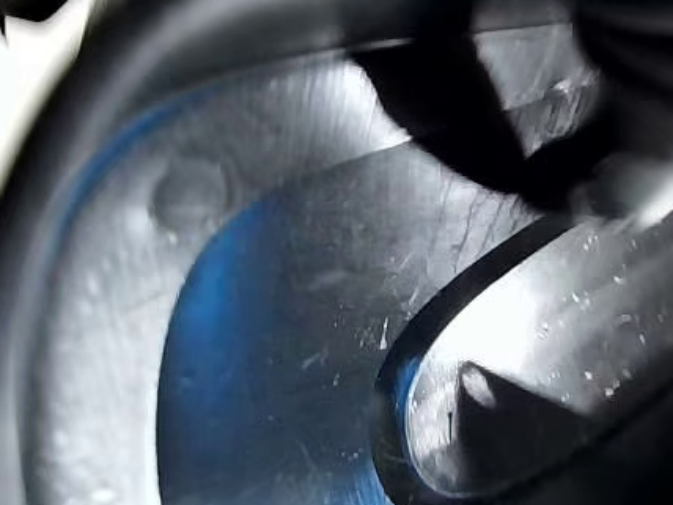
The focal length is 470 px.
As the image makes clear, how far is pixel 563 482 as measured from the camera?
0.115 metres

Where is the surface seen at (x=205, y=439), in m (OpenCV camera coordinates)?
(-0.017, 0.025, 0.066)

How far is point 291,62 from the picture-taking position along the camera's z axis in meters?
0.062

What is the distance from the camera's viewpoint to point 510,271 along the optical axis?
98 millimetres

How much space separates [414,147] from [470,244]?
0.024 meters

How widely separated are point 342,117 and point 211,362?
0.127 ft

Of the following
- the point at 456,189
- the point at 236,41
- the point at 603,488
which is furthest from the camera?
the point at 603,488

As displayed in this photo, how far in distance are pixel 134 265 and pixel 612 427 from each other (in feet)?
0.426

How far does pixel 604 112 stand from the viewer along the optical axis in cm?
7.3

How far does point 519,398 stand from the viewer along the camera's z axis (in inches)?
4.17

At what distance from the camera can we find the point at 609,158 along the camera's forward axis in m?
0.069

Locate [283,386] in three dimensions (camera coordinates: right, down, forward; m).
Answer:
(-0.008, 0.020, 0.073)

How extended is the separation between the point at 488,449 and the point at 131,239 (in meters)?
0.083

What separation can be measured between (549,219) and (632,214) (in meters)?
0.026

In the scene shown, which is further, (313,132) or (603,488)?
(603,488)

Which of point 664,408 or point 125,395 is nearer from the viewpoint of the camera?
point 125,395

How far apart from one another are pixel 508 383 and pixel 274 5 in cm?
8.8

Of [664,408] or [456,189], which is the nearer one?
[456,189]

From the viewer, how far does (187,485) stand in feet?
0.210

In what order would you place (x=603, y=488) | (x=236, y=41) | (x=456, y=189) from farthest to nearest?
(x=603, y=488) → (x=456, y=189) → (x=236, y=41)

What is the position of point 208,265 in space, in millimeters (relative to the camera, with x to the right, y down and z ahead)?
(-17, 2, 66)

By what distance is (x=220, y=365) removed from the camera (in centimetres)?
6.8

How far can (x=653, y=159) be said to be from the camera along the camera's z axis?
0.201ft
